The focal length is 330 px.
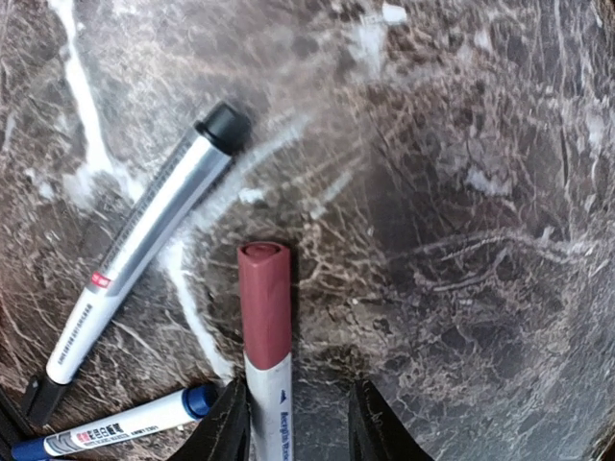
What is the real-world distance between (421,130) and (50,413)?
15.6cm

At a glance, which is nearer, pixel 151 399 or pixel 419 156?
pixel 419 156

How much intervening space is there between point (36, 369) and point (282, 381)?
97 millimetres

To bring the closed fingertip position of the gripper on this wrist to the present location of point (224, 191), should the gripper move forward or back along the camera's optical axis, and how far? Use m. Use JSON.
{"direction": "back", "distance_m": 0.019}

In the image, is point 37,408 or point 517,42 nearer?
point 517,42

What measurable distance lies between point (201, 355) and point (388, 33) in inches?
3.87

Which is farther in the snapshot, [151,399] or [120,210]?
[151,399]

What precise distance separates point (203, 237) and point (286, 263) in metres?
0.02

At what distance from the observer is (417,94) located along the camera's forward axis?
0.227 ft

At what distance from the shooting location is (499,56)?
6.6 cm

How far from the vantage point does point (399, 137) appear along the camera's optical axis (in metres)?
0.07

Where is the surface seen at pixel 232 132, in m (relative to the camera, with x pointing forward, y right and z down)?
(0.063, -0.013, -0.020)

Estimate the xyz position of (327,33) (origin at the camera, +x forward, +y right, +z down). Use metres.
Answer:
(0.064, 0.006, -0.044)

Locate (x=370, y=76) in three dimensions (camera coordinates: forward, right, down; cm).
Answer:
(6.8, 1.6, -3.5)

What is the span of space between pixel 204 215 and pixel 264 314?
0.089 ft

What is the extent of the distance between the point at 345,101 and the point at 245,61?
0.02m

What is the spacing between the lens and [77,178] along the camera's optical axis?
7.1 centimetres

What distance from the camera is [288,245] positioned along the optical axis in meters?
0.08

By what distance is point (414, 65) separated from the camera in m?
0.07

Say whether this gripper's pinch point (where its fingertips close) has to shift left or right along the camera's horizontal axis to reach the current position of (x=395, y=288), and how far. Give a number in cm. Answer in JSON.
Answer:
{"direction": "right", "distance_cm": 2.5}

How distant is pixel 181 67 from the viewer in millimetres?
65

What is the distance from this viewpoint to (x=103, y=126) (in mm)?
67

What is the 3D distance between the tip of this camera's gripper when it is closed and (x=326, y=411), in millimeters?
13

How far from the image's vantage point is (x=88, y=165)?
0.07 meters

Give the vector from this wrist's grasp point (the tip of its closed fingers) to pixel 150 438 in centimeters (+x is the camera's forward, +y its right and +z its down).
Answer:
(0.8, -5.8, 2.9)
